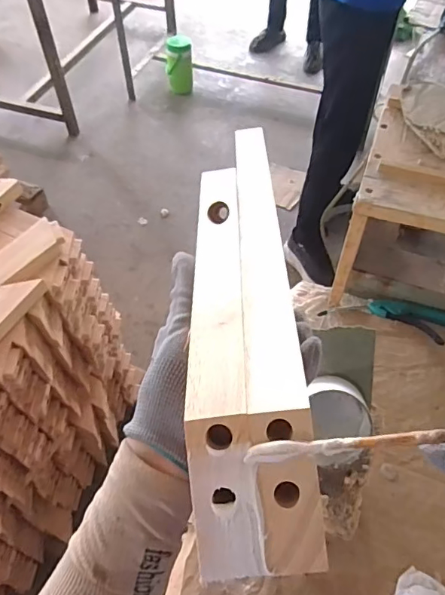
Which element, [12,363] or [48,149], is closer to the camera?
[12,363]

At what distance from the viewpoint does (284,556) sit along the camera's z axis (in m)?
0.21

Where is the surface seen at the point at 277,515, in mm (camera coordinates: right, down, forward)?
(25, 98, 208)

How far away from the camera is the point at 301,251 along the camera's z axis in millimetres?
1785

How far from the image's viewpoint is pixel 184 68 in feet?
8.85

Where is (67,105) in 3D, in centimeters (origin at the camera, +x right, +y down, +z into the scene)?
(-74.8, -92.5, 244.2)

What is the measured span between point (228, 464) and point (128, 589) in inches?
4.50

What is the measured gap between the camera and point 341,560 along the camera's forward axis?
0.57 meters

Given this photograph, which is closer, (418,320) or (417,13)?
(418,320)

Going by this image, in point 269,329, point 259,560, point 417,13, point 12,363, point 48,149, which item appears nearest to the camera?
point 259,560

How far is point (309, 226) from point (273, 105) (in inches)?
48.37

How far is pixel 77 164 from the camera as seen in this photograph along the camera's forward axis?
2.31 meters

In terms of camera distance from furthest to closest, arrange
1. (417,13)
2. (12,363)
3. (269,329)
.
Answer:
(417,13) → (12,363) → (269,329)

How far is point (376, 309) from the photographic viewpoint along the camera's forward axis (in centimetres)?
82.7

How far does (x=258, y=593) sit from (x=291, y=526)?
43.4 cm

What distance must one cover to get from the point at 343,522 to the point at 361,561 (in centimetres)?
14.5

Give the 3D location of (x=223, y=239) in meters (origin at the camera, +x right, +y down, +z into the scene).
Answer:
(0.001, -0.040, 0.334)

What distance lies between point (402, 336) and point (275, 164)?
65.49 inches

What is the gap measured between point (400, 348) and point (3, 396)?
2.134 feet

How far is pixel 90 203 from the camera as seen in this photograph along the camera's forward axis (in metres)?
2.17

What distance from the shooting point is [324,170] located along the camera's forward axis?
159.9 centimetres

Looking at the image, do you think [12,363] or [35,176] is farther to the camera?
[35,176]

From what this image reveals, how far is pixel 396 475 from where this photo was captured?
25.32 inches
